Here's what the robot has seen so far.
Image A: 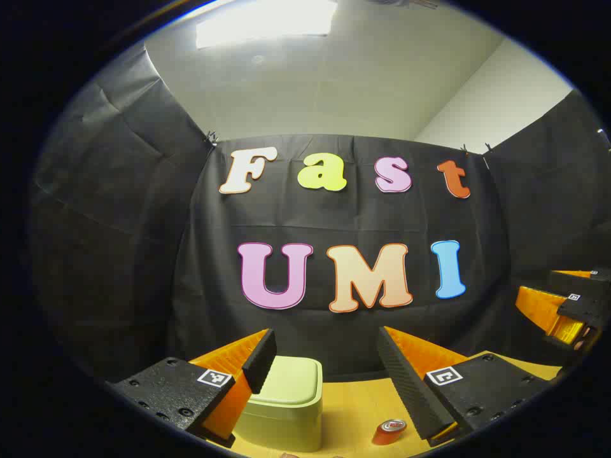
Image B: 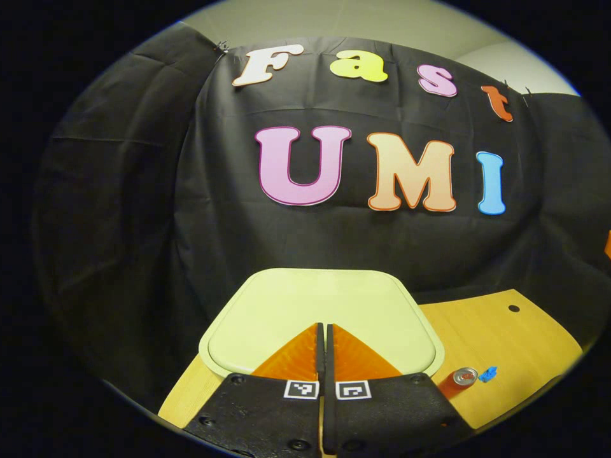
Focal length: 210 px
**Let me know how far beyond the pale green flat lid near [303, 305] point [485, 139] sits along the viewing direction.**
26.5 cm.

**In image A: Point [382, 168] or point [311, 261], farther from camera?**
Point [382, 168].

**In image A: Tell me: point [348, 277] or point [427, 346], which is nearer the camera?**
Point [427, 346].

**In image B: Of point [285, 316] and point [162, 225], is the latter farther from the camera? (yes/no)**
Yes.

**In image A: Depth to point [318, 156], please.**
90.5 cm.

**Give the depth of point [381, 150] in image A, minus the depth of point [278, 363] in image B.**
80.2 cm.

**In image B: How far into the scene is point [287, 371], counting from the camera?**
7.9 cm.

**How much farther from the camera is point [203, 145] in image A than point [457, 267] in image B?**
28.0 cm.

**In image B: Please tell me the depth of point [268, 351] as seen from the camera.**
12.3 cm.

